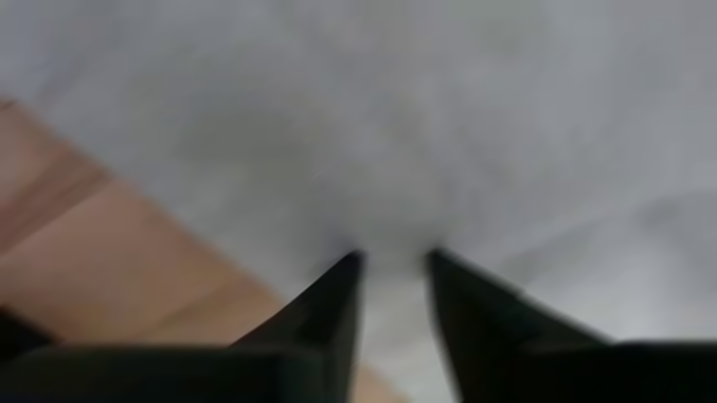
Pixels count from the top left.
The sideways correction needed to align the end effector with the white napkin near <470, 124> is 17 mm right.
